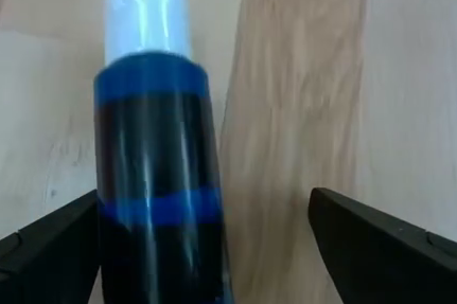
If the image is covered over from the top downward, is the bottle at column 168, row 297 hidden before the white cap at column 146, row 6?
no
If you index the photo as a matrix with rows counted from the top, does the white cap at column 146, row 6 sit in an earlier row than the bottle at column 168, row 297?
yes
